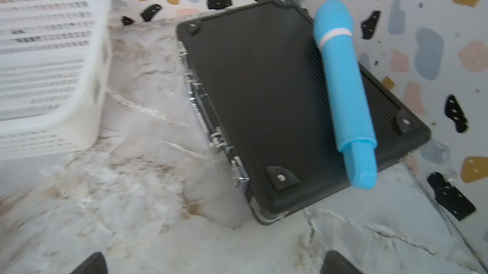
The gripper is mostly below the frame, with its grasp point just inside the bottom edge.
From the viewpoint of this photo, the black case at (273, 95) is 262 mm away.
The lateral and vertical move bringing the gripper in line with the black case at (273, 95) is 66 mm to the right and 12 mm up.
